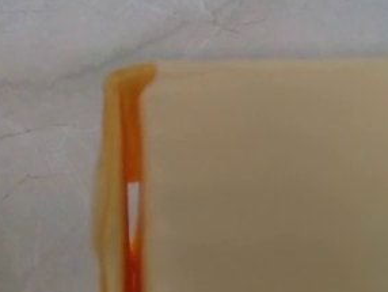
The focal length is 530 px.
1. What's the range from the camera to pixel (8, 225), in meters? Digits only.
0.133
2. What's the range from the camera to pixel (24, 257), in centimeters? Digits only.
13.0
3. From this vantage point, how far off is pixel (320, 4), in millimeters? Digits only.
183
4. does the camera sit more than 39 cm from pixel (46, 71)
No
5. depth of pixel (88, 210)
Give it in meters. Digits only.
0.138
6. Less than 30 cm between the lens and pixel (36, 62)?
Yes
